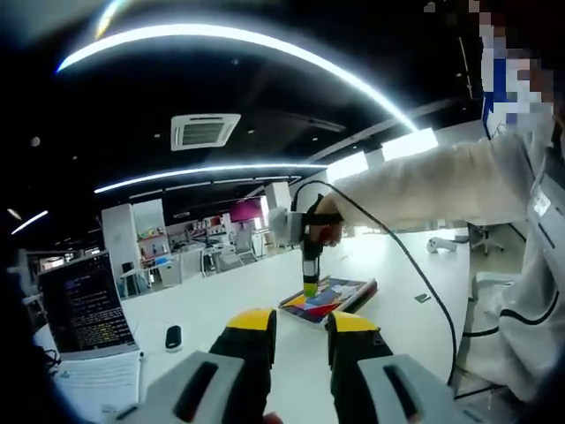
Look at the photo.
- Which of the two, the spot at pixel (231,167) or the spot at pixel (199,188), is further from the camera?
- the spot at pixel (199,188)
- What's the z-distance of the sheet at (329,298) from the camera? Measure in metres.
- 0.430 m
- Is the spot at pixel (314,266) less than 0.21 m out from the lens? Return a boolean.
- false
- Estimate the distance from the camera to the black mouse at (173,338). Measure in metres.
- 0.315 m
